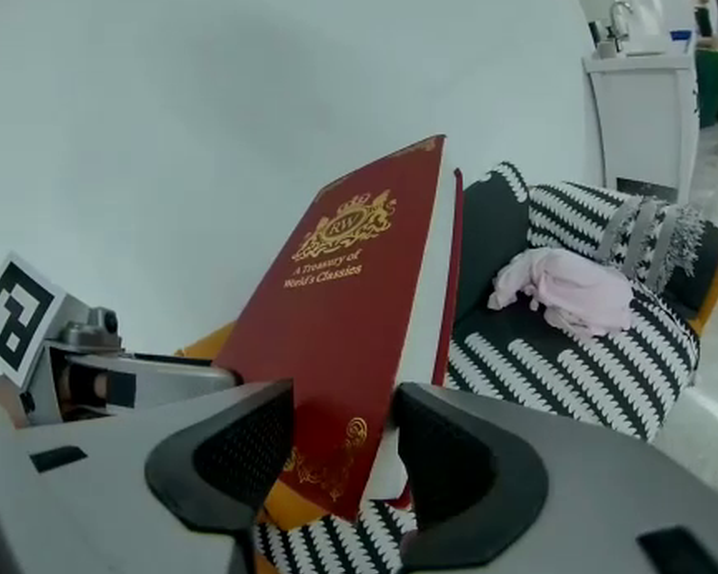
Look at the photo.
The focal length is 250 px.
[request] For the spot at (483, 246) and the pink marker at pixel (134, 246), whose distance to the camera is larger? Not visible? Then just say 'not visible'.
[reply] not visible
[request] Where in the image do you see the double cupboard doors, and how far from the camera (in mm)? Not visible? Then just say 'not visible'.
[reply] not visible
